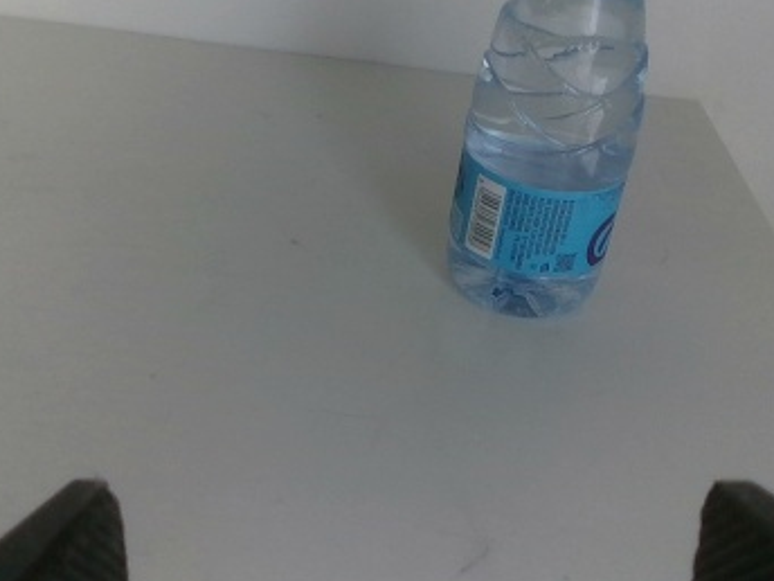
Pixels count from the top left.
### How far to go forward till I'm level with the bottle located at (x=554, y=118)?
26.7 centimeters

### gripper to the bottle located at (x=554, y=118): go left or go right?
right

